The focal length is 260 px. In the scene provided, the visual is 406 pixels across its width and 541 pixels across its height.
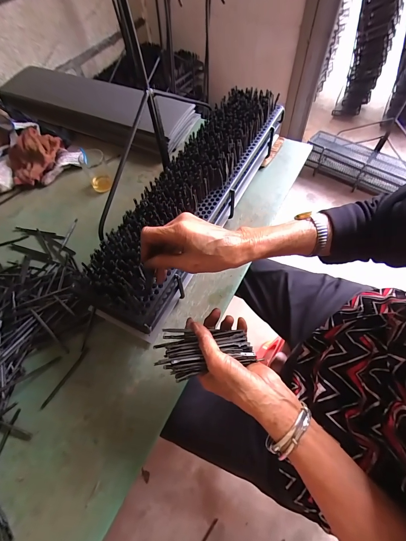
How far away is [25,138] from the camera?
0.653 metres

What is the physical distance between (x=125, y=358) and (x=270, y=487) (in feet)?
1.009

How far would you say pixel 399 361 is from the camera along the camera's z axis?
0.807 feet

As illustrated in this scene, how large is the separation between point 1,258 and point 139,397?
42.5 centimetres

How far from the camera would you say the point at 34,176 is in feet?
2.159

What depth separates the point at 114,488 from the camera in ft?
1.149

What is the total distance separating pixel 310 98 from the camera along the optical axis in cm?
138.2

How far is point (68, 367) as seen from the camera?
0.437m

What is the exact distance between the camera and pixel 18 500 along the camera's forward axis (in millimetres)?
352

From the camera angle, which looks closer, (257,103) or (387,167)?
(257,103)

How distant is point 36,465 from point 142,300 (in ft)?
0.899

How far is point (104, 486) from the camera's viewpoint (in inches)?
13.89

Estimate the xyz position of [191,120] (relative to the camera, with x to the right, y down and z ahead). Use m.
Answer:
(-0.032, -0.426, 0.746)

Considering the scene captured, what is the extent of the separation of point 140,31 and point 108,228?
1.361 meters

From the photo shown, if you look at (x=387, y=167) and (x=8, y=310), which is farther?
(x=387, y=167)

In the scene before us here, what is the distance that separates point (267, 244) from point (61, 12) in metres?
1.360

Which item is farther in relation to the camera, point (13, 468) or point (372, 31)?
point (372, 31)

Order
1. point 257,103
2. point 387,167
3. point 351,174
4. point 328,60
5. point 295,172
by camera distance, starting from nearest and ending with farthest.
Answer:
point 257,103, point 295,172, point 387,167, point 351,174, point 328,60

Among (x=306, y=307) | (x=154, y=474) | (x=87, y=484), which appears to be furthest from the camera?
(x=154, y=474)

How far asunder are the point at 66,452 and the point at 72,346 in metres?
0.154

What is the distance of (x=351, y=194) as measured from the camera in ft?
4.765

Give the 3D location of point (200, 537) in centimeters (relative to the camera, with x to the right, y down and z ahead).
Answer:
(-0.8, 76.6, 75.2)

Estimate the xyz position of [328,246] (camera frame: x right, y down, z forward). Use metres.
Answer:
(0.175, -0.034, 0.365)
